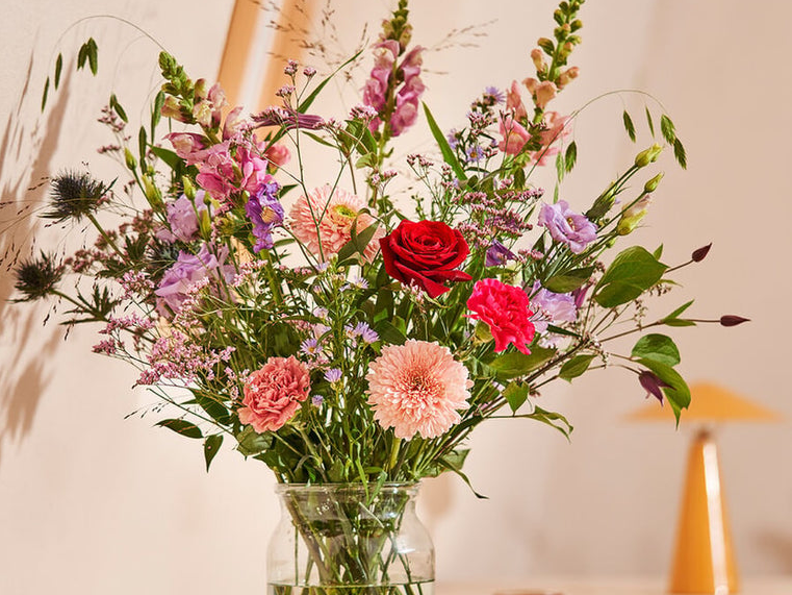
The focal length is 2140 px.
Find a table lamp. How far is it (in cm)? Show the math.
Position in the image: (706, 492)
Edge pixels: (701, 592), (708, 383)
Apparent size = √((708 − 701)² + (592 − 383)²) = 209 px
Physical size ≈ 32.7 cm
Distance = focal length × physical size ÷ apparent size = 2140 × 32.7 ÷ 209 = 334.8 cm
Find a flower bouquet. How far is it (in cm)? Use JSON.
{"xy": [363, 331], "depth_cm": 178.1}
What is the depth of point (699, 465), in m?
3.404
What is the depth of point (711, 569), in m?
3.310
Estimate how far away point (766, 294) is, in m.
3.724
